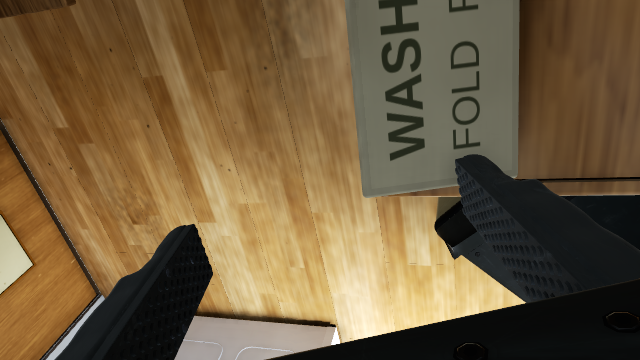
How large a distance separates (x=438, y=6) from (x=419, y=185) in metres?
0.080

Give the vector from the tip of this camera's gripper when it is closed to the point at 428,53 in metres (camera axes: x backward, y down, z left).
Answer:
(-0.017, -0.071, -0.044)

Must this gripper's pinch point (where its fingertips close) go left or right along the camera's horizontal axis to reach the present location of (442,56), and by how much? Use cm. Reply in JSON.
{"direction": "right", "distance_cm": 5.0}

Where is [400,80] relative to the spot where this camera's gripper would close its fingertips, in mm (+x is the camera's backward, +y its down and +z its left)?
(-19, -60, -32)

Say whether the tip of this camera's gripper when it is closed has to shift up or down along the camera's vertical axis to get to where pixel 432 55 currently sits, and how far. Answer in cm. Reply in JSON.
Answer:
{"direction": "up", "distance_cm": 7.0}

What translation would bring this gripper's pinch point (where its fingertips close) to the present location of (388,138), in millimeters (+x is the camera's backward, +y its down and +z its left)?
(-26, -35, -28)

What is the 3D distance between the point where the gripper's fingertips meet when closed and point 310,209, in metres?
1.143

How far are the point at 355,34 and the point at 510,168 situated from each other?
97 millimetres

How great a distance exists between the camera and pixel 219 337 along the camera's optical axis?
1.599 meters

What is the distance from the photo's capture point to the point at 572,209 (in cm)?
11.6

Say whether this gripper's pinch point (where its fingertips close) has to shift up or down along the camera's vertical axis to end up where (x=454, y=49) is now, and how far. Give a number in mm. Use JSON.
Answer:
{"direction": "up", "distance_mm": 73}

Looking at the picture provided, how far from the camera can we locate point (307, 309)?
156.2cm

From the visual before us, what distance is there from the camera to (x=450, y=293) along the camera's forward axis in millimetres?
1359

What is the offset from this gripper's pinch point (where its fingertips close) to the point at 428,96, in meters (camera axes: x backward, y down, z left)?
(-0.022, -0.053, -0.045)

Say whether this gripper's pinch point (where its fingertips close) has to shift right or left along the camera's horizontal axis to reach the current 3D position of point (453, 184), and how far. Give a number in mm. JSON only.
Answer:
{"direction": "right", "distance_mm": 60}

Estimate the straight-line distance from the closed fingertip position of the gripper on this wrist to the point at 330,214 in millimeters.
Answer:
1135

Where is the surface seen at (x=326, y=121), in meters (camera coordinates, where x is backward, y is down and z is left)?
(-1.160, -0.147, -0.016)

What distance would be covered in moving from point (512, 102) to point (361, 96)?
2.76 inches

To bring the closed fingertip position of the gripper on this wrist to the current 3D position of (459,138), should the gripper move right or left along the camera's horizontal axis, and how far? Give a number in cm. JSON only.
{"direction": "right", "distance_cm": 6.1}

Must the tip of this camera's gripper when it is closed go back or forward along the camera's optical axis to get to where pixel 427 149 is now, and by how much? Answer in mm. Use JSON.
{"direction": "forward", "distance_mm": 29}
